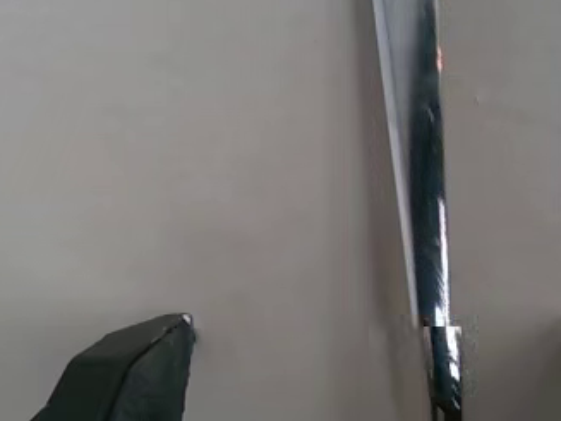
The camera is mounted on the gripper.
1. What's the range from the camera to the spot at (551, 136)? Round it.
~10 centimetres
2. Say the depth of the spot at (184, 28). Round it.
~10 centimetres
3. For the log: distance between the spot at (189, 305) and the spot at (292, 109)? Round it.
~3 centimetres
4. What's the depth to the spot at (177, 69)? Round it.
~10 centimetres
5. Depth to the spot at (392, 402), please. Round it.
~10 centimetres
